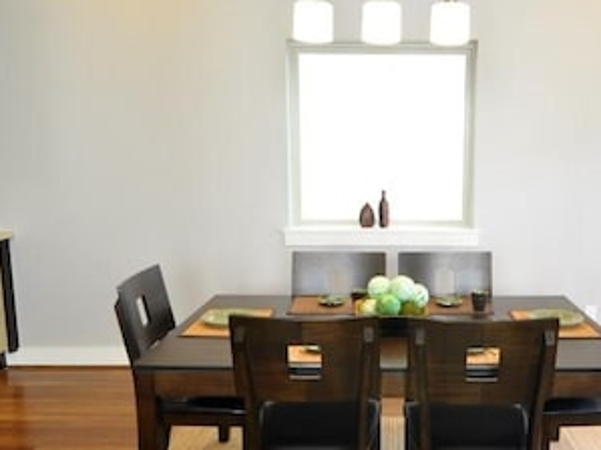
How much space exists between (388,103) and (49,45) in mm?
2156

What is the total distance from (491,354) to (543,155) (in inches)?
83.9

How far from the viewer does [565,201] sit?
149 inches

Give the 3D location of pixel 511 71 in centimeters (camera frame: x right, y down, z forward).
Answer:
(134, -97, 373)

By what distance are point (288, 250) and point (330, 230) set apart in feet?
1.03

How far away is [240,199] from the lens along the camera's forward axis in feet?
13.4

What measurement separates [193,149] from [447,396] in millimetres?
2706

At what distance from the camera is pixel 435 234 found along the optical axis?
3886 millimetres

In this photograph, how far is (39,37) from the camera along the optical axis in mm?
4161

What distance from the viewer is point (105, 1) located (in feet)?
13.3

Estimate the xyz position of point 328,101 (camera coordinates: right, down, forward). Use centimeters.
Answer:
(20, -81, 404)

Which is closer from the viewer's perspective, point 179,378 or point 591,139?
point 179,378

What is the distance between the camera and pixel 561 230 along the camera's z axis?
3.82 m

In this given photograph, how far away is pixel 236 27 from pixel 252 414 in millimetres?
2696

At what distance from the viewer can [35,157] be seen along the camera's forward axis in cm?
427

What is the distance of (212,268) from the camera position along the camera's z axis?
419 cm

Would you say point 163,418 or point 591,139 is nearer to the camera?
point 163,418

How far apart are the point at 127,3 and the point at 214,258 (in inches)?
66.0

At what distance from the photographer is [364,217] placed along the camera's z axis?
3936mm

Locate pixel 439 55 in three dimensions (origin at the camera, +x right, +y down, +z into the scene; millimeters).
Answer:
(902, -1090, 3859)

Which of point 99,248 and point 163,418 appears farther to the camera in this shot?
point 99,248
